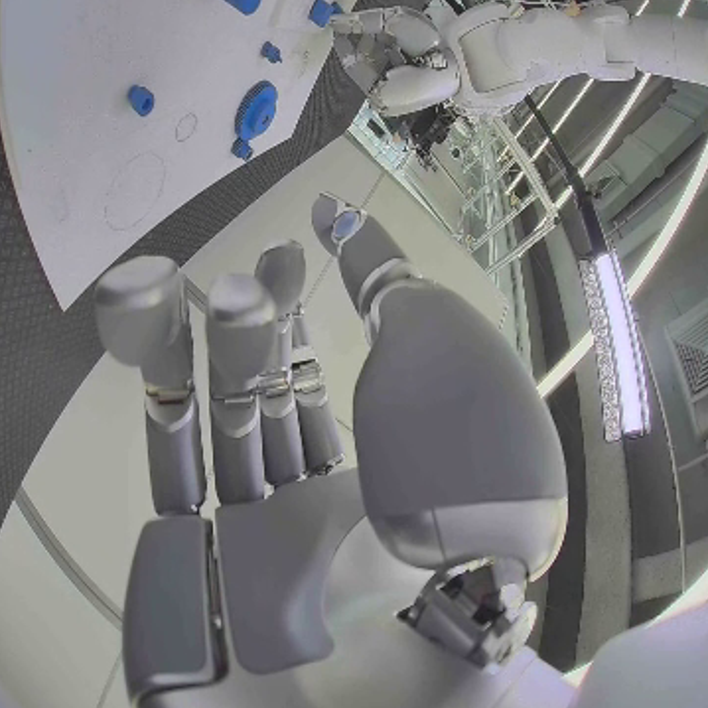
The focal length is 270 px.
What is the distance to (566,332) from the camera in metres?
1.908

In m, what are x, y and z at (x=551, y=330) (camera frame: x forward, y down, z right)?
(2.027, -0.125, 1.799)

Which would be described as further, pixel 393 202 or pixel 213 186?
pixel 393 202

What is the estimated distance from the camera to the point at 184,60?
0.116 m

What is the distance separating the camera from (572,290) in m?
1.926

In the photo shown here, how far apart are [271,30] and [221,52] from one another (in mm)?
61

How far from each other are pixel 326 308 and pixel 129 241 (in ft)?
2.575

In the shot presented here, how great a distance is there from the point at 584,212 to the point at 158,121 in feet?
2.756

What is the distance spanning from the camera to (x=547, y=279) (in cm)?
227.0

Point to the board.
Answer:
(125,18)

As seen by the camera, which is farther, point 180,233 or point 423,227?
point 423,227

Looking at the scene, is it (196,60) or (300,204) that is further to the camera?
(300,204)

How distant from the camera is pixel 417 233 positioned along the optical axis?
1180 mm

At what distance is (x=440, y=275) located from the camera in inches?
47.21

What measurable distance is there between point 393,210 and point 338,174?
0.971ft

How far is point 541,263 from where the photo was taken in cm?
238.2

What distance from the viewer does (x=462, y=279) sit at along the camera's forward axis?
4.085ft

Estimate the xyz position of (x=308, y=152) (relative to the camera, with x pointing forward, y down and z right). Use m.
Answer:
(0.571, -0.397, -0.113)
